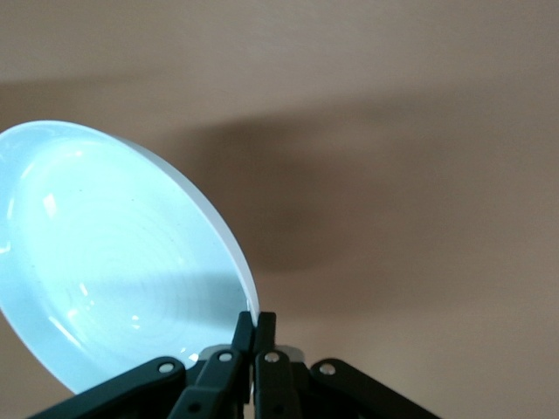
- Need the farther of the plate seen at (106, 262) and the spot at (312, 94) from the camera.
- The spot at (312, 94).
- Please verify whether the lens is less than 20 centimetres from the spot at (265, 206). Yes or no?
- No.
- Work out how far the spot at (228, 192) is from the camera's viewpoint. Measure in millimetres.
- 415 millimetres.
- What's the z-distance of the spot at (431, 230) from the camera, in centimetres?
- 41.6 centimetres.
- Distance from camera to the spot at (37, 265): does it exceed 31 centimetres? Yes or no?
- No.
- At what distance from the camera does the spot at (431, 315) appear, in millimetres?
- 466 millimetres.
